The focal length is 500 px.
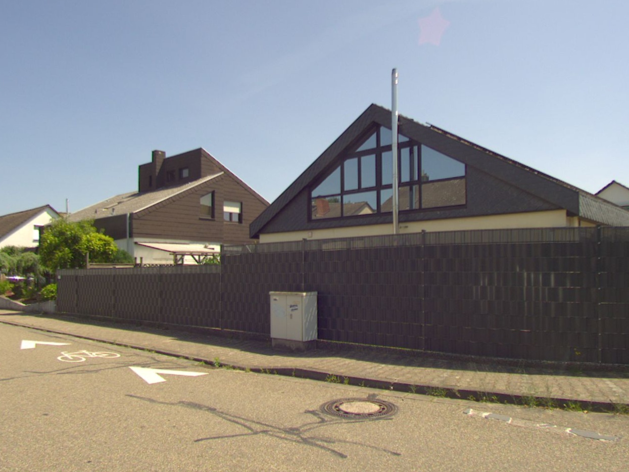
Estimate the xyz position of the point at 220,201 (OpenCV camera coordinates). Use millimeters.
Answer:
(-5070, -1780, 27041)

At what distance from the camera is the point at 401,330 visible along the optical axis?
26.4 ft

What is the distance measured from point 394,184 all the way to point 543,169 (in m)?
4.28

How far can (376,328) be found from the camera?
8324mm

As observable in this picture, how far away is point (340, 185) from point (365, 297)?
969cm

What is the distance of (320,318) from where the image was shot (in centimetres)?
908

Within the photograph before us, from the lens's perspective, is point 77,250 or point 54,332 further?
point 77,250

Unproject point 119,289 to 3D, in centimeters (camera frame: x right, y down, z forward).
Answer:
(-552, 148, 1412)

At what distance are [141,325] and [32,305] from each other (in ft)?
27.6

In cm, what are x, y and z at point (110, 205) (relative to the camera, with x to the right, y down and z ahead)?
(-1170, -170, 2874)

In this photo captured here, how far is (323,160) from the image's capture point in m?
18.1

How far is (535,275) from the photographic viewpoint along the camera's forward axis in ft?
23.1

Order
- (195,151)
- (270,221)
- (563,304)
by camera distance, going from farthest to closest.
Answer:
(195,151) → (270,221) → (563,304)

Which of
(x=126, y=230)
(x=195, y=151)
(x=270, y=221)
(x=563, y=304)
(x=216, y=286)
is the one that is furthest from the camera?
(x=195, y=151)

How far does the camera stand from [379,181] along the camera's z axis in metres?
16.8

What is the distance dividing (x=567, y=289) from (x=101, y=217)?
76.3 ft

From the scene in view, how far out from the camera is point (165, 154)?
98.8 ft

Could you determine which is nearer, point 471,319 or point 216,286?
point 471,319

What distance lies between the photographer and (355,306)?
8.70 metres

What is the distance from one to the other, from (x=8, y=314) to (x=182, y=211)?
10152 millimetres

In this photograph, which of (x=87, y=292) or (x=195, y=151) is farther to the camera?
(x=195, y=151)

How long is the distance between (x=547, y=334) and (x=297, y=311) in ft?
13.1

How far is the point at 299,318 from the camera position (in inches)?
349
